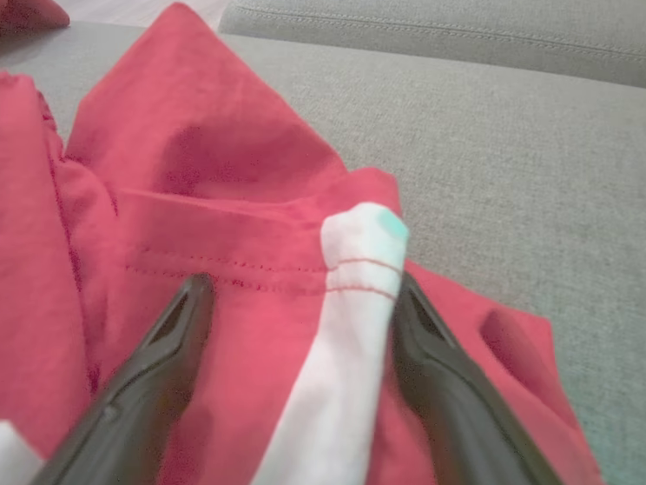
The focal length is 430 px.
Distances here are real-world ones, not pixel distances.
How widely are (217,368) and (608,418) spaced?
0.373 feet

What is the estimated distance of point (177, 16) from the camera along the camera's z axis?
0.13 metres

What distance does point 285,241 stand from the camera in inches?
4.15

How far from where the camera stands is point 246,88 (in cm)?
12.7

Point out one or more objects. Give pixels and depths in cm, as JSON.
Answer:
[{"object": "garment", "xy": [204, 138], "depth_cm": 12.1}]

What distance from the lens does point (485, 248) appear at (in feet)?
0.56

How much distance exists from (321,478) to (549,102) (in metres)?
0.26

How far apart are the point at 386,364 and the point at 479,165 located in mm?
145

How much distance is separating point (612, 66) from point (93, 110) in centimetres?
48.3

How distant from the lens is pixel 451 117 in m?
0.24

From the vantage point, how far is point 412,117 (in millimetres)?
240

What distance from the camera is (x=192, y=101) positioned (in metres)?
0.12

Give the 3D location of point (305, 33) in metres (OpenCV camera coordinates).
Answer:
(-0.021, -0.241, 0.497)

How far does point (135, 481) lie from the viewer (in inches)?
2.50

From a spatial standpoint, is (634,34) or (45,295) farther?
(634,34)

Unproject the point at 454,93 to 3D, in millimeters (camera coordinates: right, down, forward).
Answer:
(80, -91, 268)

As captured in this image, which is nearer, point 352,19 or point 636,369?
point 636,369

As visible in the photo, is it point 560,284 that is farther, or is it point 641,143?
point 641,143
